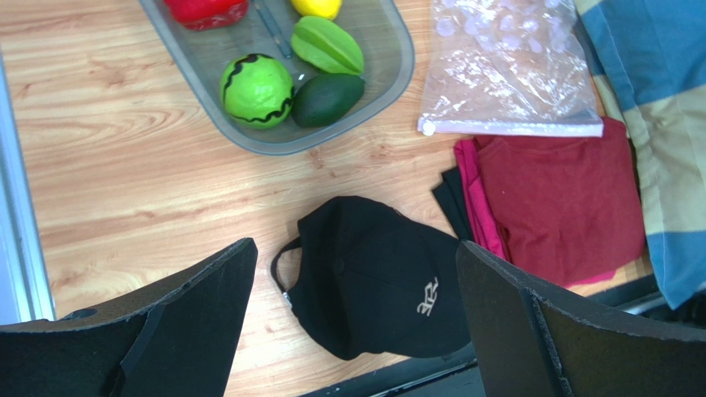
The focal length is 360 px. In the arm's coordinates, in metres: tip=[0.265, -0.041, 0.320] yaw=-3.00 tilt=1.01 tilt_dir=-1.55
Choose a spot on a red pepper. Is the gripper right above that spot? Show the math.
Red pepper: at (224, 17)
Where the gripper would land: (313, 246)
Error right in the picture ≈ -0.113 m
Error up in the picture ≈ 0.269 m
Picture right, in the arm's axes = (cos(yaw), sin(yaw)) = (cos(-3.00), sin(-3.00)) = (-0.990, -0.141)
Picture up, in the arm's axes = (-sin(yaw), cos(yaw)) = (0.141, -0.990)
Move = error right × picture right + error up × picture up = -0.113 × (-0.990, -0.141) + 0.269 × (0.141, -0.990) = (0.150, -0.250) m
New position = tip + move = (0.265, -0.041) + (0.150, -0.250) = (0.415, -0.291) m
Length of the move = √(0.150² + (-0.250)²) = 0.292 m
Lined up (within 0.02 m)? 0.292 ≥ 0.02, so no
